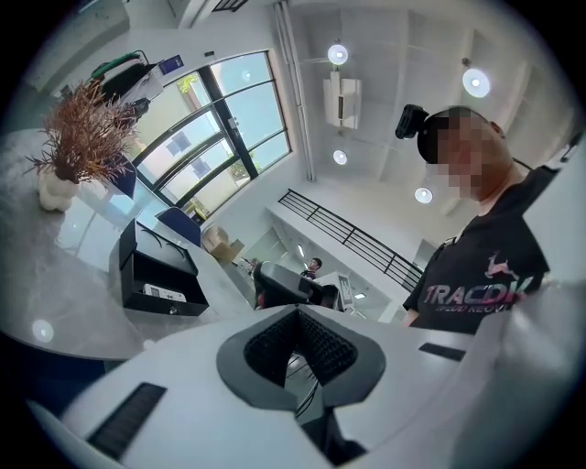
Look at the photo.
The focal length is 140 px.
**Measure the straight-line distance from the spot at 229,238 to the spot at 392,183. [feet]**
19.3

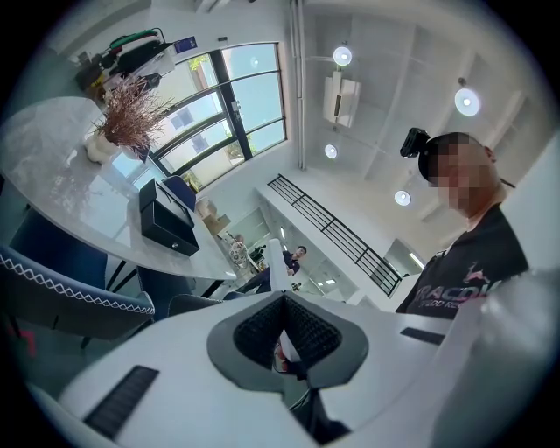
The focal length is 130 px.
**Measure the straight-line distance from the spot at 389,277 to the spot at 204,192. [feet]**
21.5

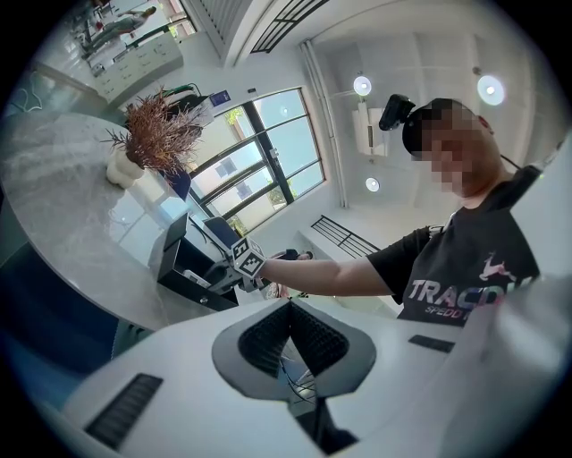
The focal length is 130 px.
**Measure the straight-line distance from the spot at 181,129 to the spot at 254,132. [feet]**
12.5

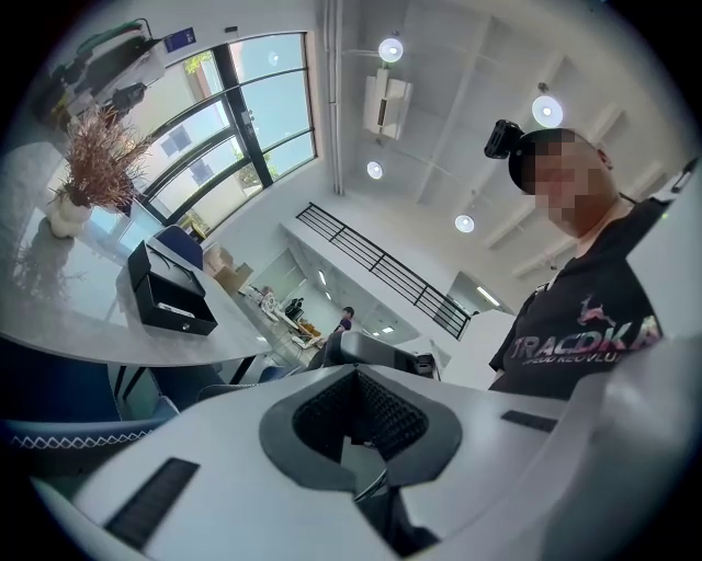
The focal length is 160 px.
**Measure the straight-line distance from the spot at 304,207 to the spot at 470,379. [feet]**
20.8

